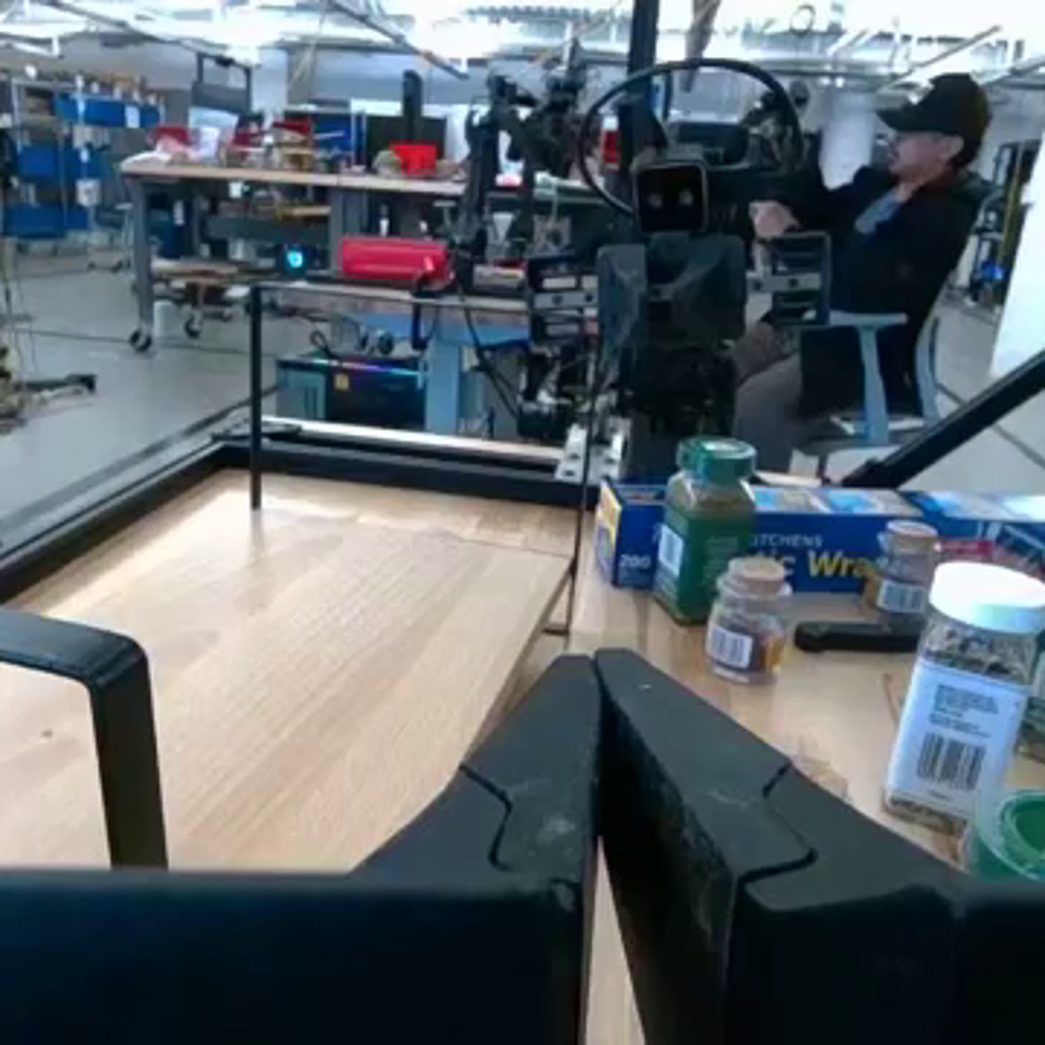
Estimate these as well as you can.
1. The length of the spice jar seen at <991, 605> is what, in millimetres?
112
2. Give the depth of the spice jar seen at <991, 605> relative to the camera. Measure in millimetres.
364
